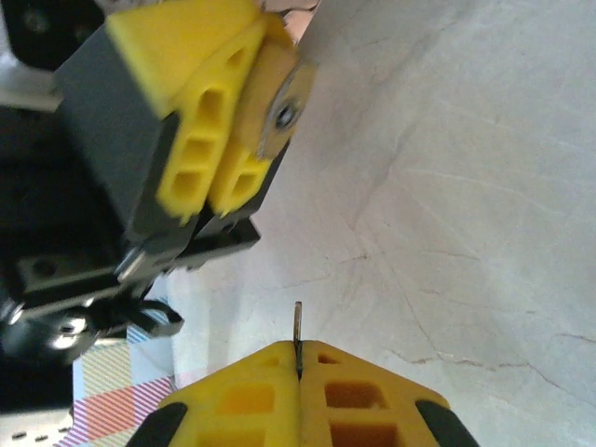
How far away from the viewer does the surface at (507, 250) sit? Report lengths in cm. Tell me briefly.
The estimated depth of the surface at (507, 250) from the camera is 12.0 cm.
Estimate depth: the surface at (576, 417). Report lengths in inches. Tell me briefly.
In this image, the depth of the surface at (576, 417) is roughly 4.2 in.
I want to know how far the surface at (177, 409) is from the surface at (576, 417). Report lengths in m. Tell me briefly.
Measured in 3D, the distance from the surface at (177, 409) to the surface at (576, 417) is 0.114 m.
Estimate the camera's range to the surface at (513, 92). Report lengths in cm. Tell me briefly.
Relative to the camera, the surface at (513, 92) sits at a depth of 11.4 cm.
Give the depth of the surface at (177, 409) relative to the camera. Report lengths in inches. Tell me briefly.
The surface at (177, 409) sits 2.4 in from the camera.
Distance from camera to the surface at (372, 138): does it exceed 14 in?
No
